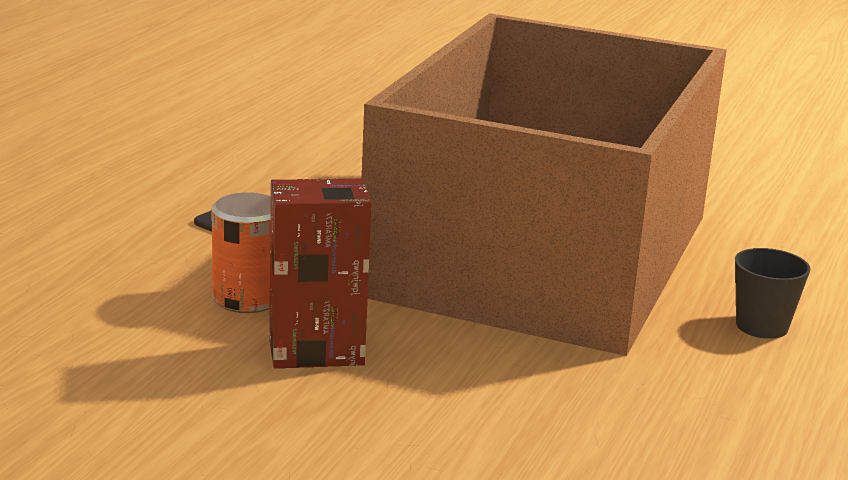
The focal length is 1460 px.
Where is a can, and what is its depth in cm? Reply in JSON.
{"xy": [241, 252], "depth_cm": 149.7}
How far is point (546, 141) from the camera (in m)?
1.43
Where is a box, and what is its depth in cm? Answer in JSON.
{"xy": [319, 272], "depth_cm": 139.0}
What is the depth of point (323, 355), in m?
1.43
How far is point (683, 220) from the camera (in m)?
1.68
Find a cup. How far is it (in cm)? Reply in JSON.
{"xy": [768, 290], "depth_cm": 150.7}
